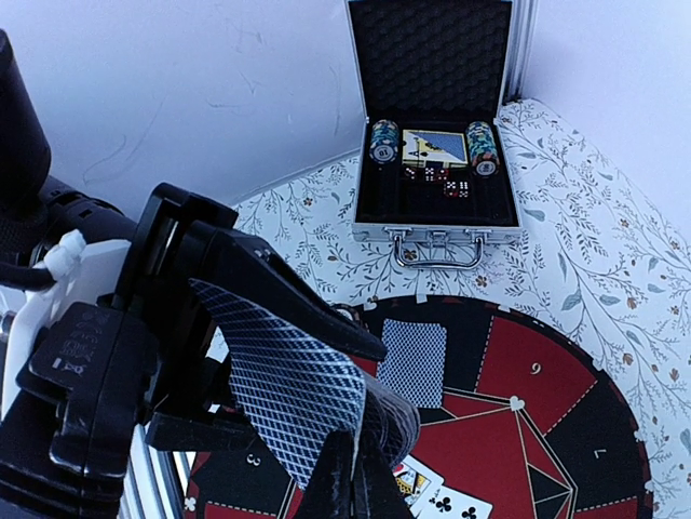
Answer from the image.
Question: distance camera the spot at pixel 188,443
Answer: 4.6 in.

Question: Compute the norm of the vector from the top card at 290,395 to the open aluminium case at 432,163.
Answer: 17.1 in.

Question: How far is the spot at pixel 519,161 away from the spot at pixel 67,138?
Answer: 25.6 in.

Question: Tell me which of the top card at 290,395 and the open aluminium case at 432,163 sits nearer to the lens.
Answer: The top card.

Question: Next: the spot at pixel 455,332 or the spot at pixel 519,161, which is closer to the camera?
Answer: The spot at pixel 455,332.

Question: Find the distance between the spot at pixel 67,138 and the camera.
Answer: 15.0 in.

Question: Find the depth of the spot at pixel 65,269.
Answer: 2.6 in.

Question: closest to cam between the spot at pixel 134,351 and the spot at pixel 611,159?
Answer: The spot at pixel 134,351.

